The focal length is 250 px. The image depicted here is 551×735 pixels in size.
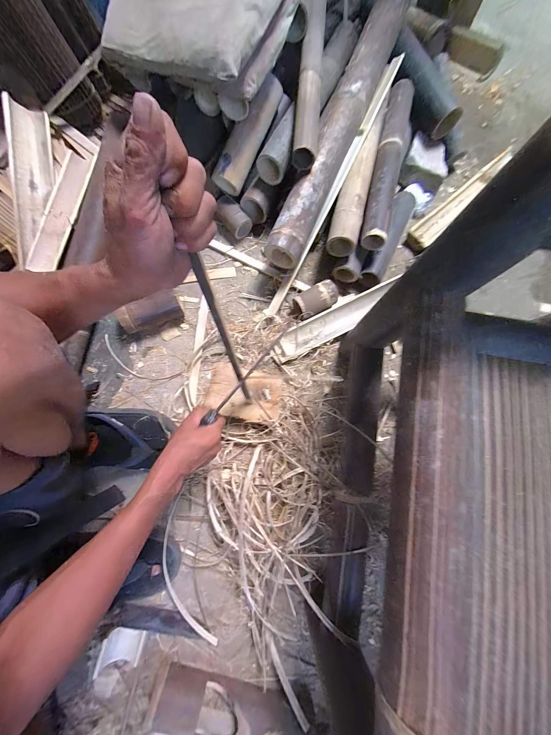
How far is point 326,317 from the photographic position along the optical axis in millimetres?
631

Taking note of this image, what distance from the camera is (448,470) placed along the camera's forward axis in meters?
0.257

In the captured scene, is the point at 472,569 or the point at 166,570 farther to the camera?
the point at 166,570

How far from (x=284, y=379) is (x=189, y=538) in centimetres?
40.1

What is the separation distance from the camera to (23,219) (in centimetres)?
53.8

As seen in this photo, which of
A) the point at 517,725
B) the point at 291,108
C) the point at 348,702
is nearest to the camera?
the point at 517,725

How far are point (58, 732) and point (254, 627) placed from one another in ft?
1.239

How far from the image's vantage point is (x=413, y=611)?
0.240m

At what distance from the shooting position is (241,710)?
1.512 feet

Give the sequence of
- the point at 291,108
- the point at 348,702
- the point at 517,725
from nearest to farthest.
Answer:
the point at 517,725 → the point at 348,702 → the point at 291,108

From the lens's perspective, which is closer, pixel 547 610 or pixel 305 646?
pixel 547 610

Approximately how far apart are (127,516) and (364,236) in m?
0.674

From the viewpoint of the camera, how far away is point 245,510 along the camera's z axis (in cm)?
51.5

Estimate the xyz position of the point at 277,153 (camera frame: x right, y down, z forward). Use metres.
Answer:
(0.005, -0.488, 0.576)

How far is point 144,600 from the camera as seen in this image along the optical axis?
19.96 inches

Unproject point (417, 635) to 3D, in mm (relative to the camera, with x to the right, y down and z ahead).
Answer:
(131, 246, 233)

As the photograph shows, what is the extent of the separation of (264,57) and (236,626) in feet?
3.637

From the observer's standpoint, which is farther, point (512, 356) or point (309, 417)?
point (309, 417)

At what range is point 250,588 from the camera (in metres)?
0.513

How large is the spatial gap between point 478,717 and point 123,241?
0.516m

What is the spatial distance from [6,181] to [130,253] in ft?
2.179

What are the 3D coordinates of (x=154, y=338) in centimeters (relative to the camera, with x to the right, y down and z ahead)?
(-29.3, -7.1, 61.6)

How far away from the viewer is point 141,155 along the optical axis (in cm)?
16.4
